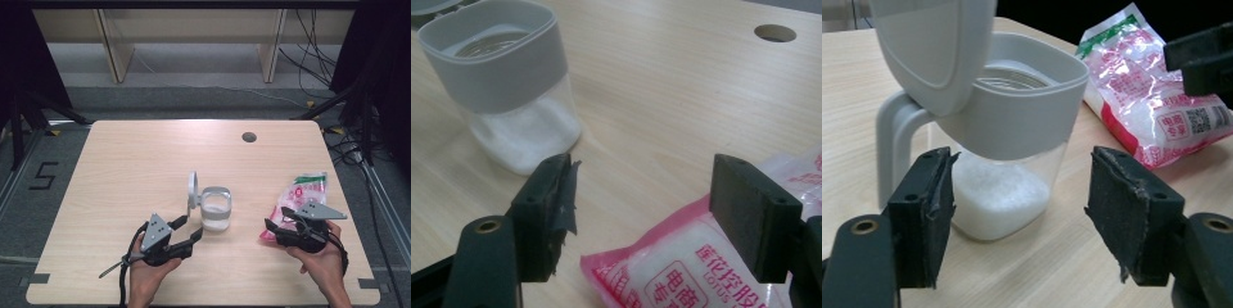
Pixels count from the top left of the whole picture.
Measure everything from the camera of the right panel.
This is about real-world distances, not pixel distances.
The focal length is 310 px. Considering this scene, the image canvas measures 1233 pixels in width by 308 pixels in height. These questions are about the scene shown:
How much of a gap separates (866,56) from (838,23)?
1.430 metres

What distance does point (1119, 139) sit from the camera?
0.302 metres

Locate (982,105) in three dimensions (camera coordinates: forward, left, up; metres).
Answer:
(0.132, 0.020, 0.021)

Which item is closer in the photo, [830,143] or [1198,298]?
[1198,298]

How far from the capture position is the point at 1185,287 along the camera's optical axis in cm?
7.1

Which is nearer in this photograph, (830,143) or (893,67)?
(893,67)

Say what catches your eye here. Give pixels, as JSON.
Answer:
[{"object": "clear jar", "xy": [1010, 154]}]

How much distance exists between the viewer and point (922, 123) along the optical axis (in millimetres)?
129

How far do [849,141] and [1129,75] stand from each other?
273 mm

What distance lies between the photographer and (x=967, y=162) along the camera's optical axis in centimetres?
16.5

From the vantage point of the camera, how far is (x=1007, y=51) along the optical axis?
0.195 m

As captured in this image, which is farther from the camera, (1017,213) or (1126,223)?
(1017,213)

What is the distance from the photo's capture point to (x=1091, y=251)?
20.3 cm

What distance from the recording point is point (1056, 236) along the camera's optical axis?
0.206 m

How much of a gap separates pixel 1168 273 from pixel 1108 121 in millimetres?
242

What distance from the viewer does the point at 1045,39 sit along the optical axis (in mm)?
566

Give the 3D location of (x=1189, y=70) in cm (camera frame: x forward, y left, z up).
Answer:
(20.3, -10.2, 5.3)
